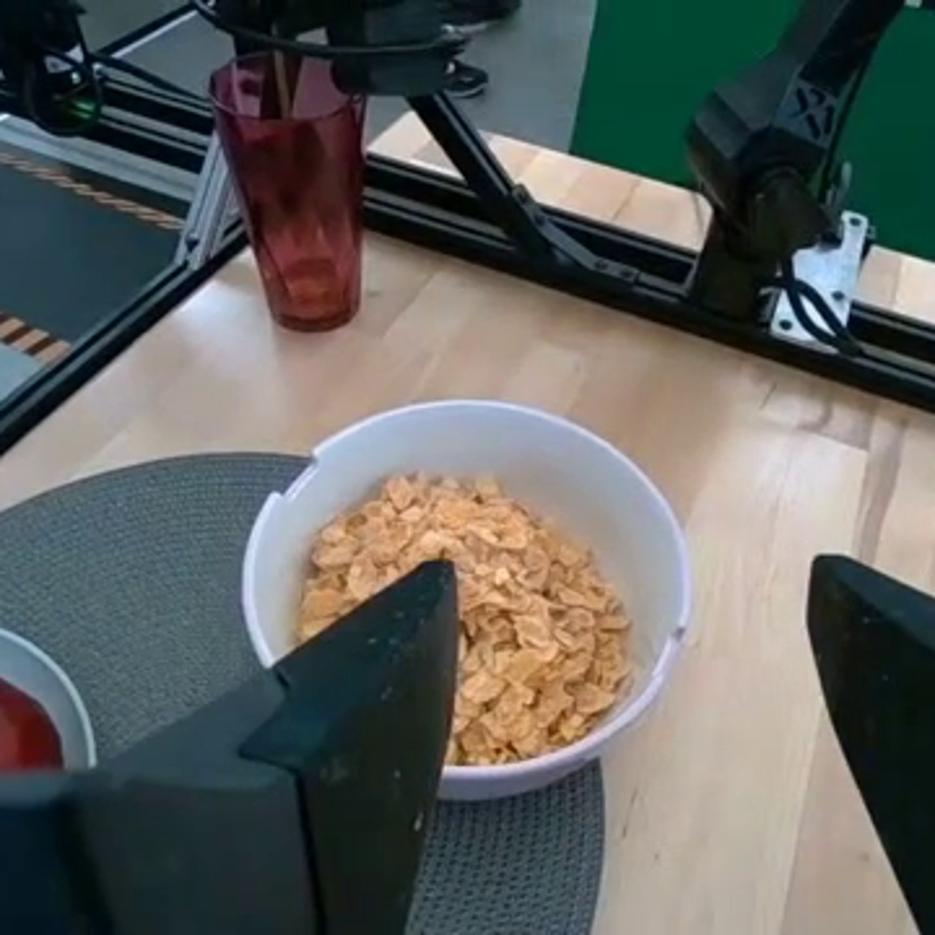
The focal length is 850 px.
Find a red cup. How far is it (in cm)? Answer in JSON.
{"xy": [294, 180], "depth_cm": 49.8}
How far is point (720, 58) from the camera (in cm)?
156.1
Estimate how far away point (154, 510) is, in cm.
46.6
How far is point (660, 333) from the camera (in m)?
0.621
